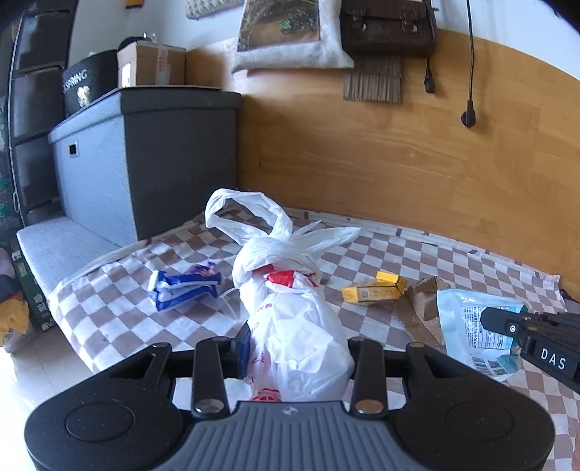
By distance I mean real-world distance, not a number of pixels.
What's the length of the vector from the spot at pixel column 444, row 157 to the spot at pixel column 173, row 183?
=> around 24.2 inches
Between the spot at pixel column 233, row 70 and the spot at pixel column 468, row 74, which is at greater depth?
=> the spot at pixel column 233, row 70
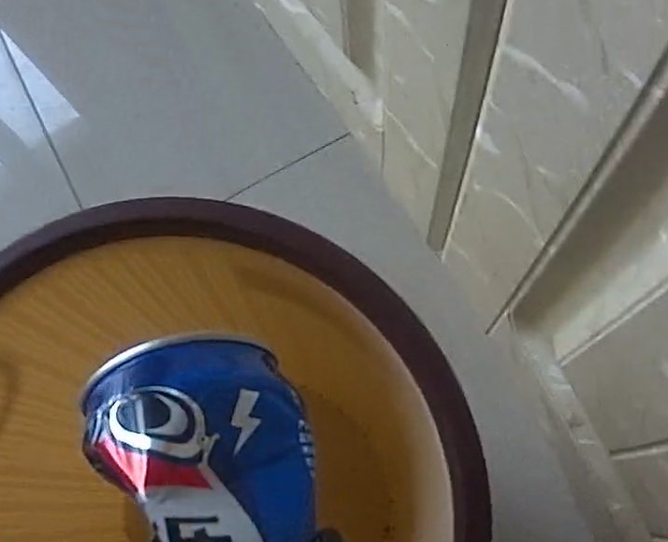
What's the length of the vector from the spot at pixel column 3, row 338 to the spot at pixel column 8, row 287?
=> around 1.2 inches
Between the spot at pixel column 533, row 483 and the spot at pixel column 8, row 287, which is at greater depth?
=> the spot at pixel column 533, row 483
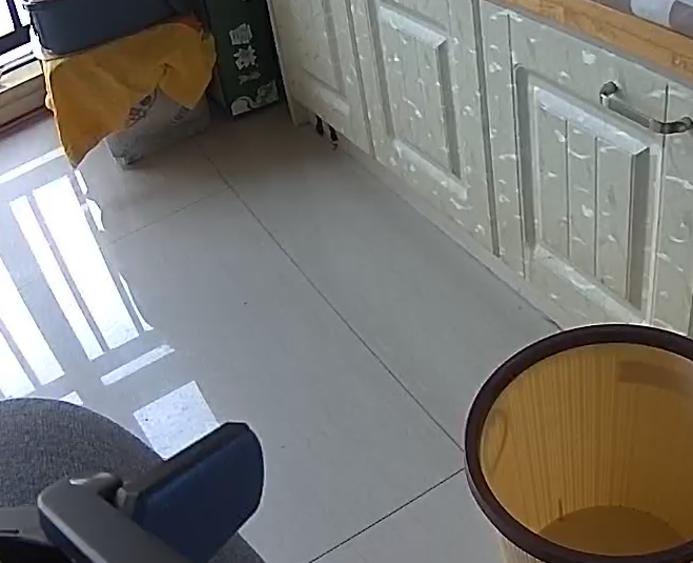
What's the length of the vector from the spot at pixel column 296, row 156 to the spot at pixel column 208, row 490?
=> around 56.2 inches
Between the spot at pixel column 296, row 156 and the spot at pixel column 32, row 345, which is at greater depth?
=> the spot at pixel column 296, row 156
